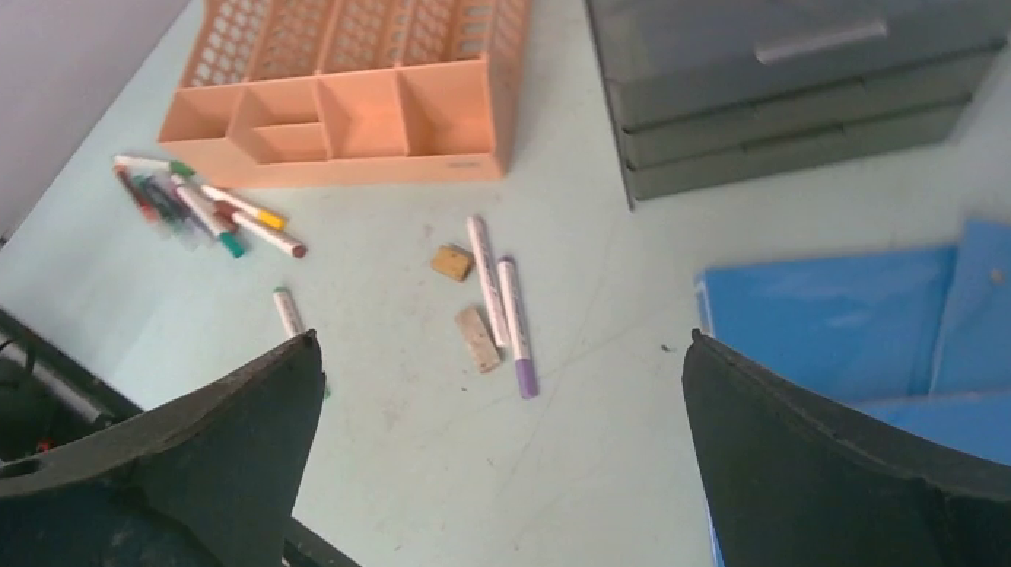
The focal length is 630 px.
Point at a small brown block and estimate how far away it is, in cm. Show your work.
Pixel: (470, 324)
Edge pixels: (464, 309), (491, 367)
Size in pixels = √((491 − 464)² + (367 − 309)²) = 64 px
Actual size ≈ 5.5 cm
Distance from the camera = focal length × actual size ÷ size in pixels = 630 × 5.5 ÷ 64 = 54.1 cm
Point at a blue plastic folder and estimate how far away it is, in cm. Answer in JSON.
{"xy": [832, 318], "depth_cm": 44.4}
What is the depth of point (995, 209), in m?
0.451
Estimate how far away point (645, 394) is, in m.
0.470
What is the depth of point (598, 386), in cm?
48.0
